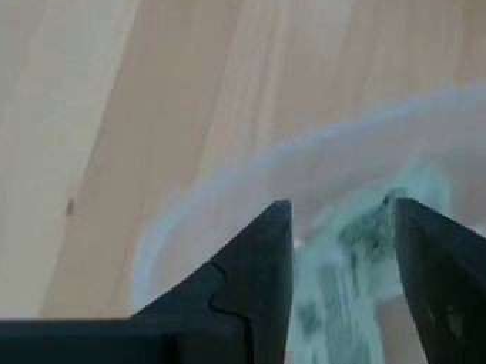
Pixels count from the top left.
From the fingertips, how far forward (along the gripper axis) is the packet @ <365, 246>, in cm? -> 5cm
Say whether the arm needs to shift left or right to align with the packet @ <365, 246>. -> right
